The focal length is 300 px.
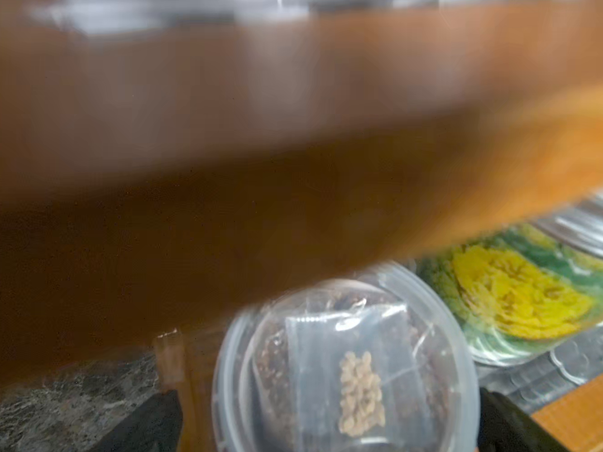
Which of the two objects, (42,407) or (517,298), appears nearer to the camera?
(517,298)

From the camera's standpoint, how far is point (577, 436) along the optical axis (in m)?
0.113

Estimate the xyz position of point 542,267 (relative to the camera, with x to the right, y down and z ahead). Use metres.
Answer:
(0.074, 0.012, 0.087)

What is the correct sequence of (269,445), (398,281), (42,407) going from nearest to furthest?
(269,445) → (398,281) → (42,407)

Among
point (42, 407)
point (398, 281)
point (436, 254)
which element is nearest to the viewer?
point (398, 281)

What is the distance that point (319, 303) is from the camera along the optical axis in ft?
0.298

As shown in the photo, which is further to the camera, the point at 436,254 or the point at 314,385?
the point at 436,254

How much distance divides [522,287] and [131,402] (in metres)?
0.307

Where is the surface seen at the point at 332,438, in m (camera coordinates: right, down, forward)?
(0.008, 0.049, 0.074)

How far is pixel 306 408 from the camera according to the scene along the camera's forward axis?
0.078 meters

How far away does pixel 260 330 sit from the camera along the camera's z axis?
85 millimetres

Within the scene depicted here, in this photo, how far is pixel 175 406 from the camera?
97 mm

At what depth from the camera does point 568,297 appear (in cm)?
8.9

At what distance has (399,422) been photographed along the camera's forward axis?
0.240 ft

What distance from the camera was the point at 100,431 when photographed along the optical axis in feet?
0.854

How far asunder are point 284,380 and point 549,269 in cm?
8.4

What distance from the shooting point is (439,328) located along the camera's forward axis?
8.3cm

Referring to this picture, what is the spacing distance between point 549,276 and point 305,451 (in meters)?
0.085

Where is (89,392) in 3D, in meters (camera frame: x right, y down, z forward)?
(-0.182, 0.136, 0.279)

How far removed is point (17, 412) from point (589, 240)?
1.293ft

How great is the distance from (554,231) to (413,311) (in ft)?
0.145

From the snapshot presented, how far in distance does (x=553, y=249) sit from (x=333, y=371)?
71 mm
